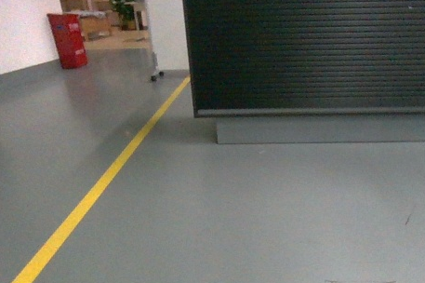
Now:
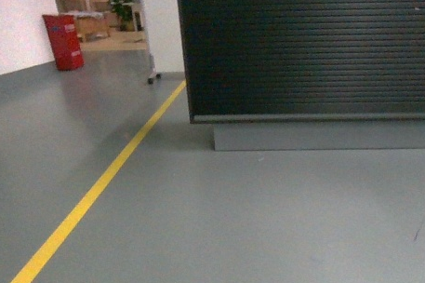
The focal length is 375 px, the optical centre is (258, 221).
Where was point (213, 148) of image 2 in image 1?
[216, 141]
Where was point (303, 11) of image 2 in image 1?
[302, 10]
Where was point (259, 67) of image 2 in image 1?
[260, 64]
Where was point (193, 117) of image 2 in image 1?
[197, 112]
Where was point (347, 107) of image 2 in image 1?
[344, 102]
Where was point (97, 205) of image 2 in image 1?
[104, 195]
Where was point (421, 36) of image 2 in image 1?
[415, 33]
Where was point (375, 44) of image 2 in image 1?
[371, 41]
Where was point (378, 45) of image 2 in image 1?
[373, 42]
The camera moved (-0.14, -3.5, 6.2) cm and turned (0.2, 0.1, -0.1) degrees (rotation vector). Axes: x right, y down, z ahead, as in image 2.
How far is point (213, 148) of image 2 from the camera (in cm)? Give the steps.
Match in image 1: (216, 141)
Lens distortion: small
Corrected for the turn = (216, 141) rotated by (-0.2, -0.1, 0.1) degrees = (216, 142)
Parallax in y = 142 - 148 = -6 px, too small to triangulate
Estimated depth: about 180.4 cm
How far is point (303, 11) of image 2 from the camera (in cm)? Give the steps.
Match in image 1: (302, 10)
Lens distortion: small
Corrected for the turn = (302, 10) rotated by (-0.2, -0.1, 0.1) degrees = (302, 12)
Parallax in x = 302 - 303 = -1 px, too small to triangulate
Estimated depth: about 142.5 cm
